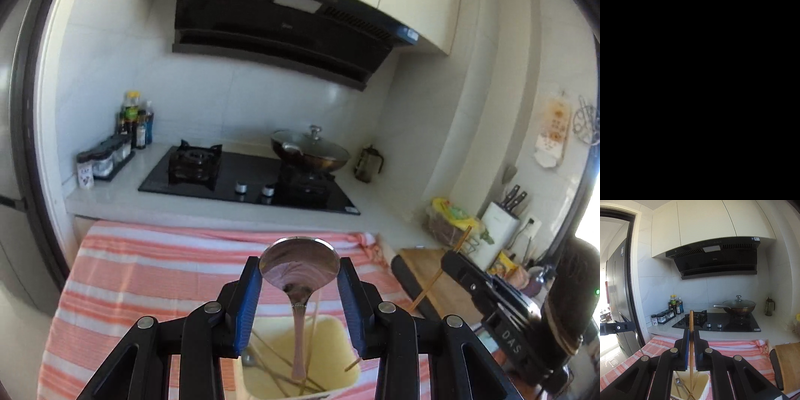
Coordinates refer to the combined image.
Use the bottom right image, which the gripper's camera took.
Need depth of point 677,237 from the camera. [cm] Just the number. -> 75
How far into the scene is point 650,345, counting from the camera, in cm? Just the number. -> 59
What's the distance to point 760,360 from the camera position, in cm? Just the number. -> 36
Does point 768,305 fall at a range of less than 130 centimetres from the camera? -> Yes
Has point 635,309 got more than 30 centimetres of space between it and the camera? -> Yes
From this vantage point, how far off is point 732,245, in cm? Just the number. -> 69
